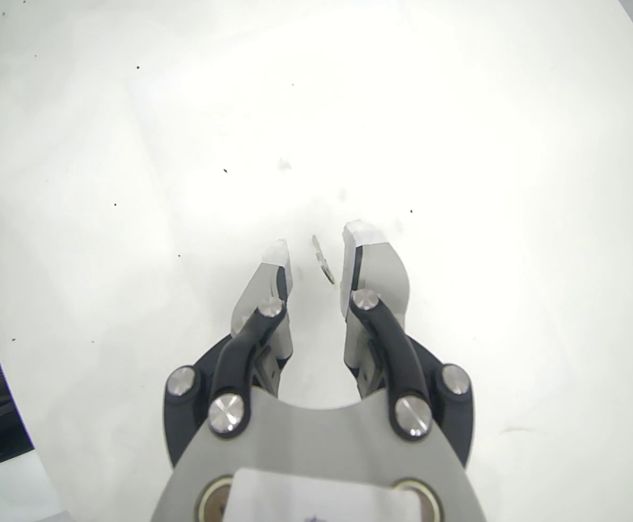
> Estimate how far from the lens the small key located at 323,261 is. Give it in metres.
0.152 metres
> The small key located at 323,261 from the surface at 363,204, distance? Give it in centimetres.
4.4 centimetres
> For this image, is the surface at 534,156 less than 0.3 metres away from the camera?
yes
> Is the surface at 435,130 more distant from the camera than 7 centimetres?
yes
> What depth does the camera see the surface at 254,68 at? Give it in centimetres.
15.4 centimetres
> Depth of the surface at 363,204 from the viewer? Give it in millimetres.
156 millimetres
